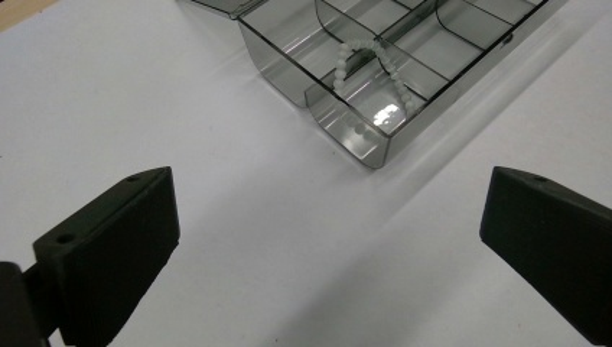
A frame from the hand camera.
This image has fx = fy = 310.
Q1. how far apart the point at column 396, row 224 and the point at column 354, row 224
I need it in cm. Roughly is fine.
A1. 2 centimetres

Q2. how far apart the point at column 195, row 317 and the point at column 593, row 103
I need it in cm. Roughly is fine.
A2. 26 centimetres

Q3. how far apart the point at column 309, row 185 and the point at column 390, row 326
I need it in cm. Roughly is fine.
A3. 8 centimetres

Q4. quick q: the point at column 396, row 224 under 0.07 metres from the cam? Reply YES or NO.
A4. NO

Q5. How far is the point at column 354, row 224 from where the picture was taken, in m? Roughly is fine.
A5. 0.17 metres

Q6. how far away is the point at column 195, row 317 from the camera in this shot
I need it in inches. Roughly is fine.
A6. 6 inches

